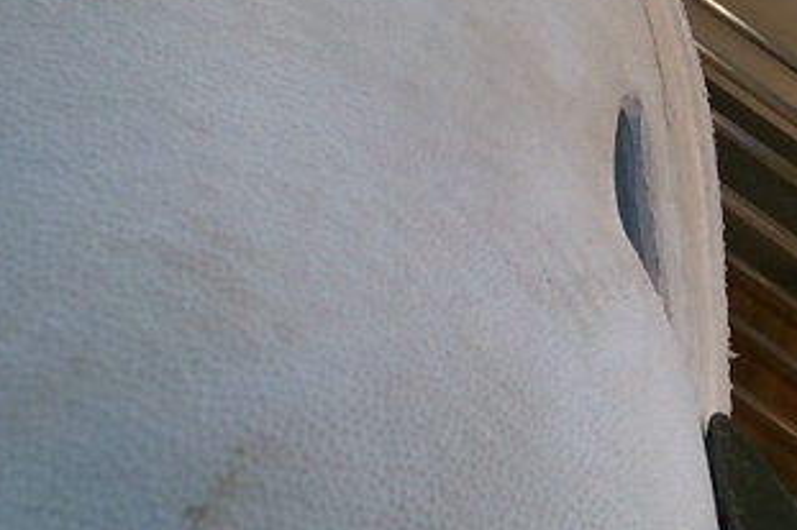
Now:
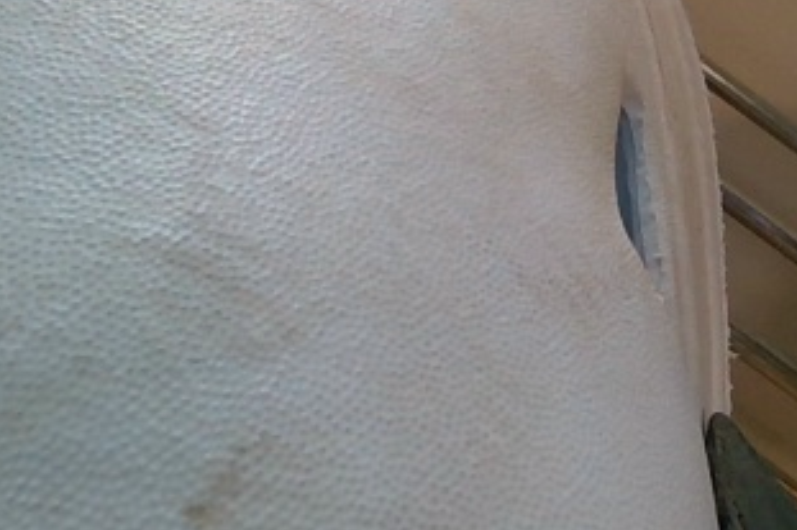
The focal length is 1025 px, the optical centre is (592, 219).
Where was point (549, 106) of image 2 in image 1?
moved
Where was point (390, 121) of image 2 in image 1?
moved
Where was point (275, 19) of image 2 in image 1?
moved
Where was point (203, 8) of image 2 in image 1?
moved
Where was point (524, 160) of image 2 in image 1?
moved
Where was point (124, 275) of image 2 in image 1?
moved
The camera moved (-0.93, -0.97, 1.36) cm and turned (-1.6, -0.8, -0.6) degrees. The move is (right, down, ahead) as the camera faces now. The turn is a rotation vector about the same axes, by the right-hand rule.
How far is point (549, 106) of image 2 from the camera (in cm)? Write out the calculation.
Same point in image 1: it moved, so can't triangulate
Depth by eye ~ 7.7 cm
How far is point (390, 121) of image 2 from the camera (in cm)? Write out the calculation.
Same point in image 1: it moved, so can't triangulate
Depth by eye ~ 6.6 cm
